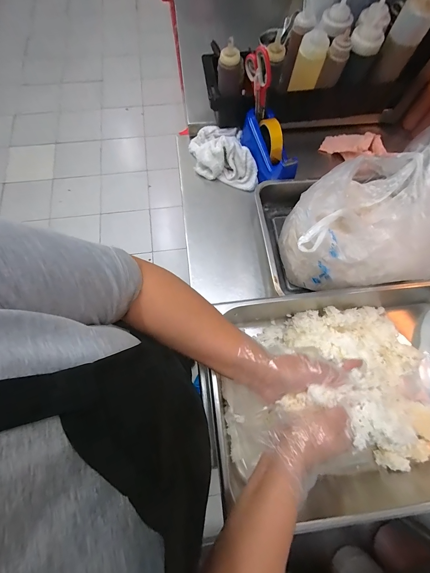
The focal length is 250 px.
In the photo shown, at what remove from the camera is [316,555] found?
36.20 inches

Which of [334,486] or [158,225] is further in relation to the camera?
[158,225]

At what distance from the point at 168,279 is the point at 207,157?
44.9 centimetres

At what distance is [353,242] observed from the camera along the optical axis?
1.394 ft

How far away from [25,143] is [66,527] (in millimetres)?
2475

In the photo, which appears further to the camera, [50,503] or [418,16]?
[418,16]

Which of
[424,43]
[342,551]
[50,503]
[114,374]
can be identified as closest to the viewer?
[50,503]

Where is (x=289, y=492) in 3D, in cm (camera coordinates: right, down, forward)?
(7.5, 20.7, 25.5)

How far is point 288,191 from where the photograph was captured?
1.941ft

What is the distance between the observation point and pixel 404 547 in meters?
0.807

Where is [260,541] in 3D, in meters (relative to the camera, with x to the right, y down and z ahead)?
(0.043, 0.243, 0.243)

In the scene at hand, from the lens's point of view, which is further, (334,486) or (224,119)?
(224,119)

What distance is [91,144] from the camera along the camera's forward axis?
6.229 ft

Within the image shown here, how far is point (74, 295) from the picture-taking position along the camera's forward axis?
20.1 centimetres

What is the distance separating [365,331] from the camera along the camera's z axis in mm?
502

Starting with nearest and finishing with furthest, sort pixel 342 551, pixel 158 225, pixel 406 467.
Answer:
pixel 406 467 < pixel 342 551 < pixel 158 225

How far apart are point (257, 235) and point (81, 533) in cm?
56.5

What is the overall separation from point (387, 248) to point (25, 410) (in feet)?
1.606

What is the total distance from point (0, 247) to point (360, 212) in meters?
0.540

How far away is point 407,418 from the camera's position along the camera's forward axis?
0.445m

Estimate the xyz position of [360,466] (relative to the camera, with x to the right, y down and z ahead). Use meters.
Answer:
(0.253, 0.312, 0.440)

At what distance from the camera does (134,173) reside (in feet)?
5.967

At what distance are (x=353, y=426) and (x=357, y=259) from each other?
0.794 ft
